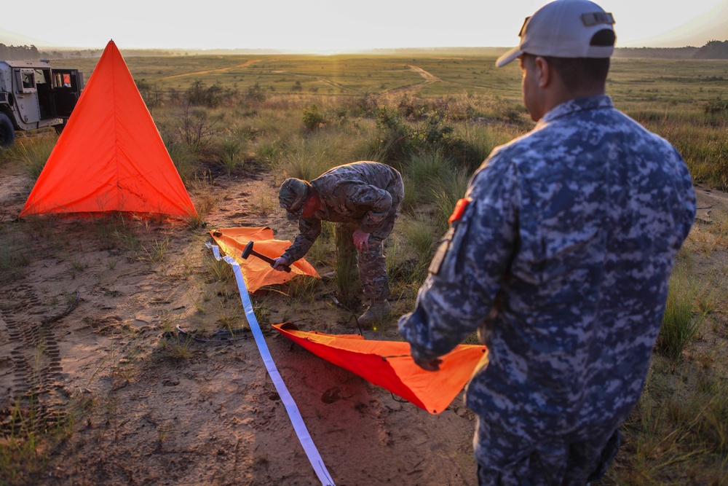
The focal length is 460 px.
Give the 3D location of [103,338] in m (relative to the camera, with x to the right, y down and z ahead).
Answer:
(-1.89, 0.69, 3.37)

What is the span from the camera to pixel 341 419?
266 cm

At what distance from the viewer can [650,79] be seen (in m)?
42.7

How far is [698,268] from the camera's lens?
4.48 meters

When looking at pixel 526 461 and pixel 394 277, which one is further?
pixel 394 277

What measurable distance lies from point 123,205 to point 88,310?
6.19 ft

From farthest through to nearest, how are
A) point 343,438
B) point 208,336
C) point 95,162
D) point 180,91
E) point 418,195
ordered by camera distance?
1. point 180,91
2. point 418,195
3. point 95,162
4. point 208,336
5. point 343,438

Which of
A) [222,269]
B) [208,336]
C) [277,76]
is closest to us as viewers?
[208,336]

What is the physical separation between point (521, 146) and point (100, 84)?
220 inches

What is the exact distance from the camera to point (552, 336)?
1197 millimetres

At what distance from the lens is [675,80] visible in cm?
4191

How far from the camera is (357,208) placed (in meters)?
3.52

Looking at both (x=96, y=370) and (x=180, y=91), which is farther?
(x=180, y=91)

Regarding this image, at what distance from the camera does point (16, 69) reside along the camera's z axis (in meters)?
9.16

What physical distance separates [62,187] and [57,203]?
0.19m

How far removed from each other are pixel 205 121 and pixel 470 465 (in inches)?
461

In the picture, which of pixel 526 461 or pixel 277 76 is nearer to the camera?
pixel 526 461

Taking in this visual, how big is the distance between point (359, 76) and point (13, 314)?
4796cm

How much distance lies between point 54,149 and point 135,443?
4187 mm

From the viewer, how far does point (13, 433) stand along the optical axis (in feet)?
7.75

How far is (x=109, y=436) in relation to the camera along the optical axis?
8.15 ft

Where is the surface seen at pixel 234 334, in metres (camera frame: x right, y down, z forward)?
(-0.97, 0.68, 3.46)

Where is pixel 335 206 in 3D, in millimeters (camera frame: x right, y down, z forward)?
(-212, -276, 3516)
